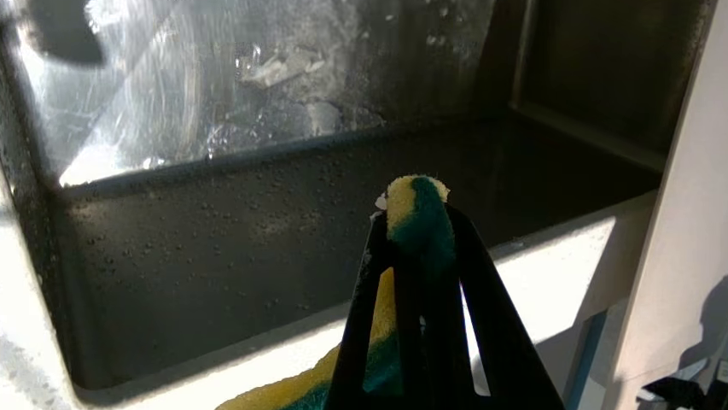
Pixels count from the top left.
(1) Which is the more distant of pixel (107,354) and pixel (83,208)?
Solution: I'd go with pixel (83,208).
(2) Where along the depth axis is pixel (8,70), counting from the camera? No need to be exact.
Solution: 364 mm.
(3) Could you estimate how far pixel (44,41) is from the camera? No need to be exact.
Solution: Roughly 373 mm from the viewpoint.
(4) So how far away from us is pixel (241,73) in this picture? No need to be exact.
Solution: The camera is 455 mm from pixel (241,73).
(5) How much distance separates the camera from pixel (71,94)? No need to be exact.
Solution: 389 mm or so.
